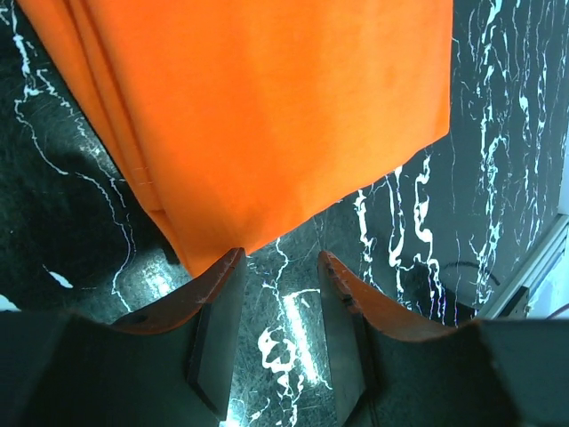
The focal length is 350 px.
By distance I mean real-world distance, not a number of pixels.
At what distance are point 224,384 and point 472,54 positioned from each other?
326mm

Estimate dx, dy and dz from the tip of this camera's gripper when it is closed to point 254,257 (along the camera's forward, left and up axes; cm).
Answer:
(4.4, 1.5, -0.3)

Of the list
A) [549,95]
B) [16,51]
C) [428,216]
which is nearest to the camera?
[16,51]

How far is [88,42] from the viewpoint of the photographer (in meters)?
0.113

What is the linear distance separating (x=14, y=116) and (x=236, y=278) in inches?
3.70

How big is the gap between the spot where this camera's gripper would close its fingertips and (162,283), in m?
0.059

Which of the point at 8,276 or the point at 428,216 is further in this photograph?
the point at 428,216

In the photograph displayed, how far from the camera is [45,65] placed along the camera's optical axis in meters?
0.119

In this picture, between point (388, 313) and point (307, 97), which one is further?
point (307, 97)

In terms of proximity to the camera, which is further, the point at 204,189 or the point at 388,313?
the point at 204,189

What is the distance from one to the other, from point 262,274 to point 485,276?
35.1cm

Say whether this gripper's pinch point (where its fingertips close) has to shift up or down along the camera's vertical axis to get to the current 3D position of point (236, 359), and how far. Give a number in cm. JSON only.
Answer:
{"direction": "down", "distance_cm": 6.4}

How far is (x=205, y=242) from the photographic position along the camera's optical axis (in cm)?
15.0

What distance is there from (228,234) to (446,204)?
24.6cm

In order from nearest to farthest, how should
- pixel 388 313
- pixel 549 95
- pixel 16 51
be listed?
pixel 388 313 < pixel 16 51 < pixel 549 95

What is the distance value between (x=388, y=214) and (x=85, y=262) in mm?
205

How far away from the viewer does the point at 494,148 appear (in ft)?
1.201

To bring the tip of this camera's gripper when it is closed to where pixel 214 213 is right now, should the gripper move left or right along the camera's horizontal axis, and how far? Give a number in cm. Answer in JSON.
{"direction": "left", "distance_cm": 2.8}

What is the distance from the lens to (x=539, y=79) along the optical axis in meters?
0.406

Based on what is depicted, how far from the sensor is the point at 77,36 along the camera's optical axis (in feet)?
0.376

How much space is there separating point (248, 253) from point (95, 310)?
0.227 ft

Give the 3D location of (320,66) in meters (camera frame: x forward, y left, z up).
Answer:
(0.155, -0.016, 0.068)

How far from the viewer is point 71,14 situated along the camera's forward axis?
0.366ft

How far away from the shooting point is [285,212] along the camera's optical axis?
0.166 metres

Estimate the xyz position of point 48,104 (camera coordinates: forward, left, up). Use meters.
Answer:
(0.121, 0.084, 0.040)

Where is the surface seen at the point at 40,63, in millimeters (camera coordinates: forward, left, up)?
(118, 84, 53)

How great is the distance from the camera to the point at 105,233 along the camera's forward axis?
14.2cm
